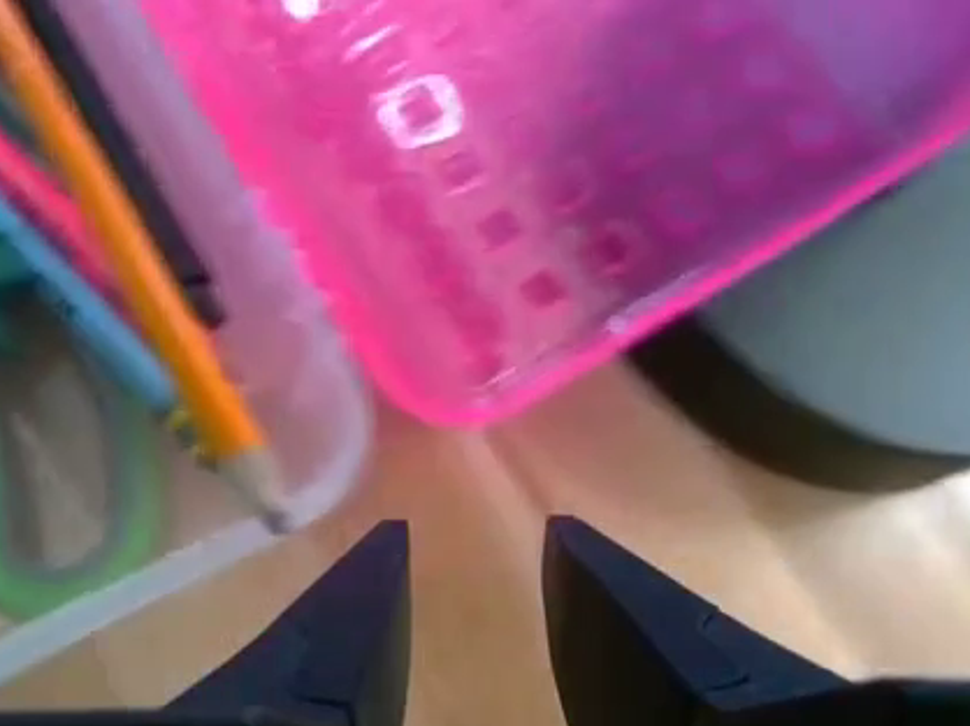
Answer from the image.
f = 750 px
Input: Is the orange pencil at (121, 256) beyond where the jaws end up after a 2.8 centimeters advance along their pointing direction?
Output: Yes.
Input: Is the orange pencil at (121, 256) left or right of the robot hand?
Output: The orange pencil at (121, 256)? left.
